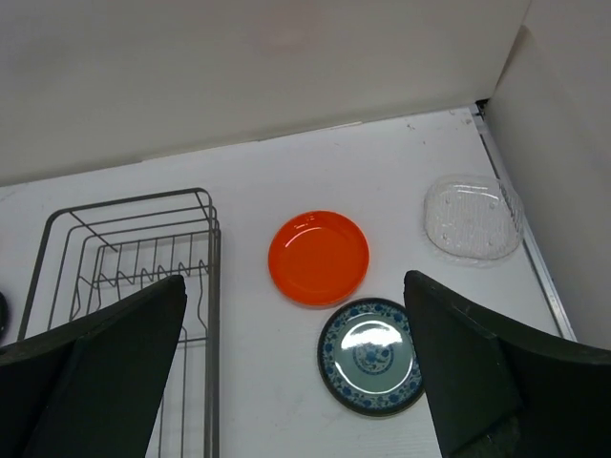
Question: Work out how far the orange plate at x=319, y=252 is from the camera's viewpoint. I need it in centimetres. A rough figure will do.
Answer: 58

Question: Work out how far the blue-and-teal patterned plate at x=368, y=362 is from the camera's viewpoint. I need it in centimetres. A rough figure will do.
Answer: 50

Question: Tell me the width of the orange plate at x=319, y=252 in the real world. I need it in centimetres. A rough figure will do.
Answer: 15

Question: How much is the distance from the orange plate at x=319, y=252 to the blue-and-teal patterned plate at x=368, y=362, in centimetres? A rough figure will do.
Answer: 17

